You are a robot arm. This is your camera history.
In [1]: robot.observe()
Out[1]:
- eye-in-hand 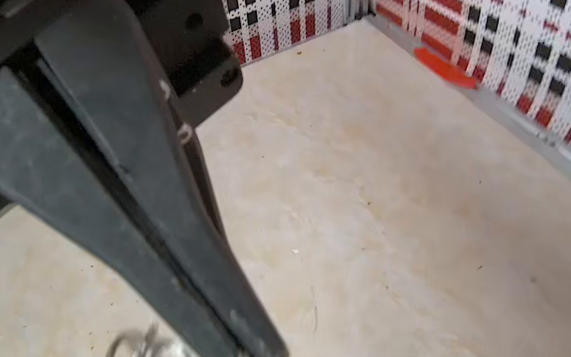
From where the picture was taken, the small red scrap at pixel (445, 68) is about 73.7 cm away.
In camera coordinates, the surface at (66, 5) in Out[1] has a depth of 10.0 cm.
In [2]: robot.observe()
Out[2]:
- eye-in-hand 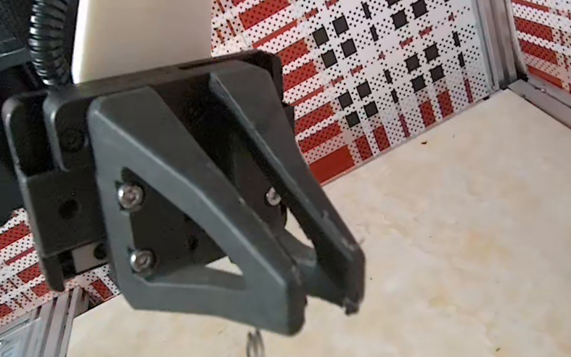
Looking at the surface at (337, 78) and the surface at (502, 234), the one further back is the surface at (337, 78).
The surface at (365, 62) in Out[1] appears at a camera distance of 74.1 cm.
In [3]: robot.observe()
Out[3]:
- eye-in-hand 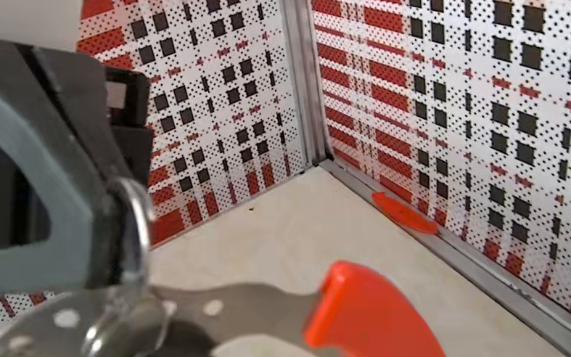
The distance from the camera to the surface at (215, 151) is 77.0 cm.
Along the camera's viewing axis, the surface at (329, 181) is 75.9 cm out.
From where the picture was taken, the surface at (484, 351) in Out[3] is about 49.9 cm away.
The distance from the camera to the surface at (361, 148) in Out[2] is 77.7 cm.
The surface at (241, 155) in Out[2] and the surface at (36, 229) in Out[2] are 7.1 cm apart.
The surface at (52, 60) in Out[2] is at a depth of 16.2 cm.
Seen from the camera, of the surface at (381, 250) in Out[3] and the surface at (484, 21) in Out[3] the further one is the surface at (381, 250) in Out[3].
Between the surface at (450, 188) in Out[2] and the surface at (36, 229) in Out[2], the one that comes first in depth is the surface at (36, 229) in Out[2].
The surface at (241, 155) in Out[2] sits 16.2 cm from the camera.
